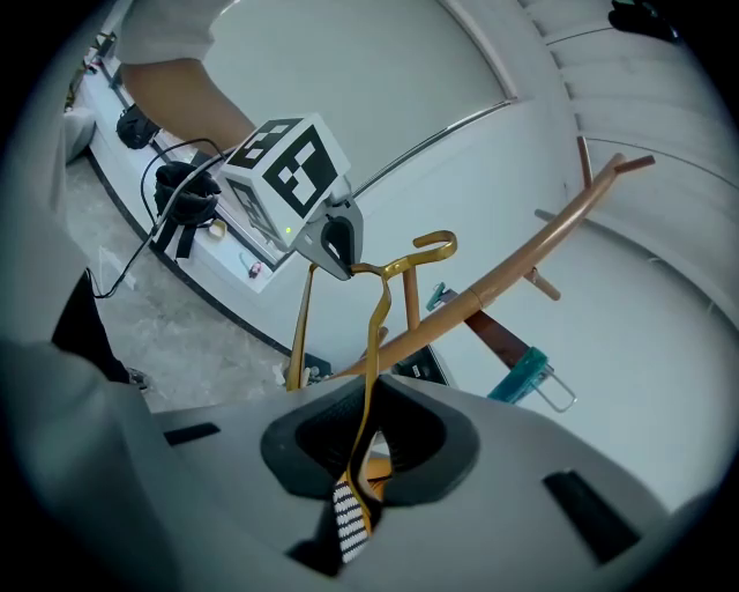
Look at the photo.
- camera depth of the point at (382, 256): 99 centimeters
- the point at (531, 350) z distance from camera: 11 centimeters
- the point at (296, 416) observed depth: 6 centimeters
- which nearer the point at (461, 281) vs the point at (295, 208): the point at (295, 208)
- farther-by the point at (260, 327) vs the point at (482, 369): 22 centimeters
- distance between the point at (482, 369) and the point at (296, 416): 117 centimeters
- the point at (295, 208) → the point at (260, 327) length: 131 centimeters
